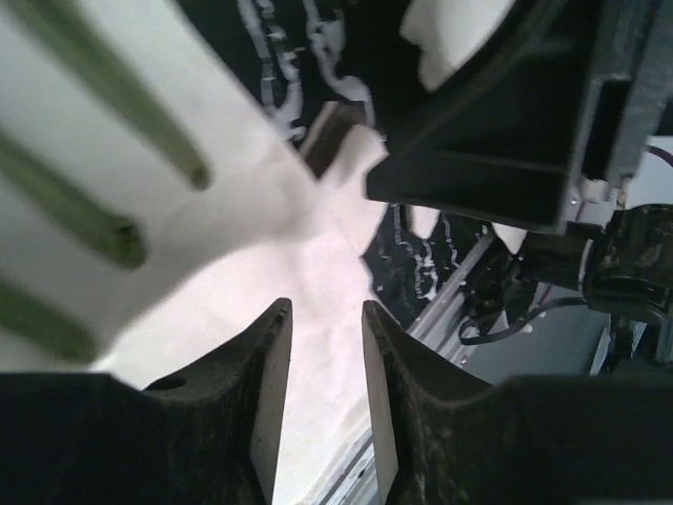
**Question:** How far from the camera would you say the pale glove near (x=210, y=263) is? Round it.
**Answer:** Approximately 0.17 metres

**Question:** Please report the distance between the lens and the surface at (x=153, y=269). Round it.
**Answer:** Approximately 0.15 metres

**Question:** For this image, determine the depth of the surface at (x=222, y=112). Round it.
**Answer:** Approximately 0.15 metres

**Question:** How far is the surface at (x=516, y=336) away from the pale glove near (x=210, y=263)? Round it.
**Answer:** Approximately 0.40 metres

